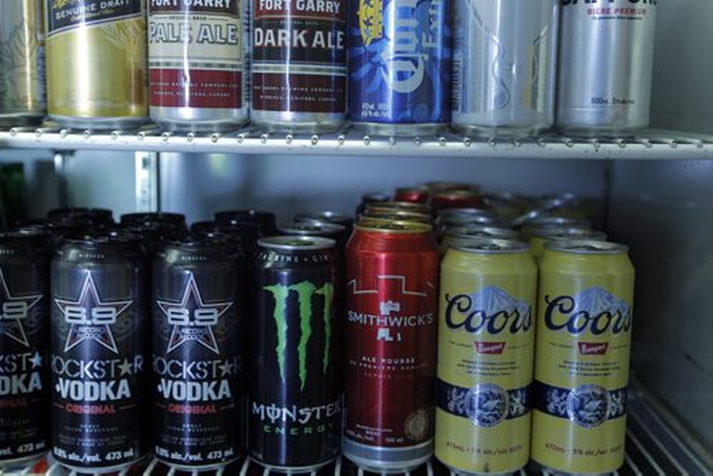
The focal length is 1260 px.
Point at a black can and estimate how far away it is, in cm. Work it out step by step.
Location: (295, 354)
Opposite edges: (290, 471), (295, 237)
Apparent size = sqrt((295 - 290)**2 + (471 - 237)**2) = 234 px
Physical size ~ 15.5 cm
Depth = focal length * physical size / apparent size = 1260 * 15.5 / 234 = 83.5 cm
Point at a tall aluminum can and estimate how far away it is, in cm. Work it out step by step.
Location: (100, 354)
Opposite edges: (97, 471), (100, 234)
Apparent size = sqrt((100 - 97)**2 + (471 - 234)**2) = 237 px
Physical size ~ 15.6 cm
Depth = focal length * physical size / apparent size = 1260 * 15.6 / 237 = 82.9 cm
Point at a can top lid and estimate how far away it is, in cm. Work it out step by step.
Location: (586, 247)
Opposite edges: (545, 245), (628, 248)
Apparent size = sqrt((628 - 545)**2 + (248 - 245)**2) = 83 px
Physical size ~ 5.5 cm
Depth = focal length * physical size / apparent size = 1260 * 5.5 / 83 = 83.5 cm
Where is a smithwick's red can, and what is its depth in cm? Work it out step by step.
Location: (391, 347)
Opposite edges: (385, 469), (394, 224)
Apparent size = sqrt((394 - 385)**2 + (469 - 224)**2) = 245 px
Physical size ~ 16.3 cm
Depth = focal length * physical size / apparent size = 1260 * 16.3 / 245 = 83.8 cm
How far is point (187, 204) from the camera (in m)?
1.169
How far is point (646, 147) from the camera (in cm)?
79.8
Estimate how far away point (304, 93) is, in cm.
81.4
